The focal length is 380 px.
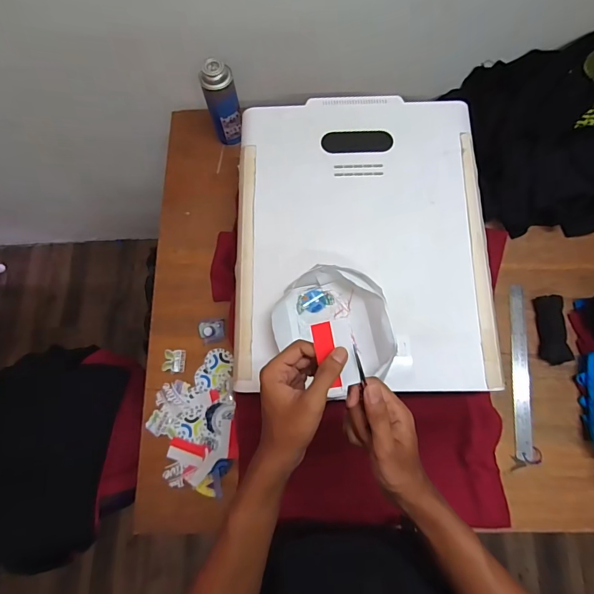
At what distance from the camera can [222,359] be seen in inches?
28.74

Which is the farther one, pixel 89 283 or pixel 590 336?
pixel 89 283

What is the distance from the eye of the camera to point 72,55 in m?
1.257

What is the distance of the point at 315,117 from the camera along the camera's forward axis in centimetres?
66.9

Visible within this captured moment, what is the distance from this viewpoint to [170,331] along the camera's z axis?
74.0 cm

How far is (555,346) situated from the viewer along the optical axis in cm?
70.8

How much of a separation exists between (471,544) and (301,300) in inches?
14.29

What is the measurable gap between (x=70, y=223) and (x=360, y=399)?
1.639m

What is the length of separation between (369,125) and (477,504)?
0.679 meters

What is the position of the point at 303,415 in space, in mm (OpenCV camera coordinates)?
(7, 114, 362)

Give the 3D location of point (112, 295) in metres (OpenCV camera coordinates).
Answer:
(-0.790, -0.004, 1.616)

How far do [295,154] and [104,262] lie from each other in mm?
1286

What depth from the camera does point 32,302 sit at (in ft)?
5.243

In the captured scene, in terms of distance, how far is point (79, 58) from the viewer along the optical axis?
1.238 metres

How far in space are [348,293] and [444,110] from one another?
380 millimetres

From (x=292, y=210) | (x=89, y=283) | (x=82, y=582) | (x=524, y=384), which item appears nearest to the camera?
(x=292, y=210)

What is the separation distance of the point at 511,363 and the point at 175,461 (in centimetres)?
64.6

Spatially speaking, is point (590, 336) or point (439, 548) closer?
point (439, 548)

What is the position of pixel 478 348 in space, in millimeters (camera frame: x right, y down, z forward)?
(271, 78, 565)

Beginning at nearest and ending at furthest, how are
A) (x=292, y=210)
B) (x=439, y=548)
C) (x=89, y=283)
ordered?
(x=439, y=548), (x=292, y=210), (x=89, y=283)

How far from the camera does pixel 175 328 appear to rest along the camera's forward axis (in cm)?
74.1

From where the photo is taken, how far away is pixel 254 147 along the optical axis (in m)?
0.663

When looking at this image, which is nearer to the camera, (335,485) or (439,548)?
(439,548)
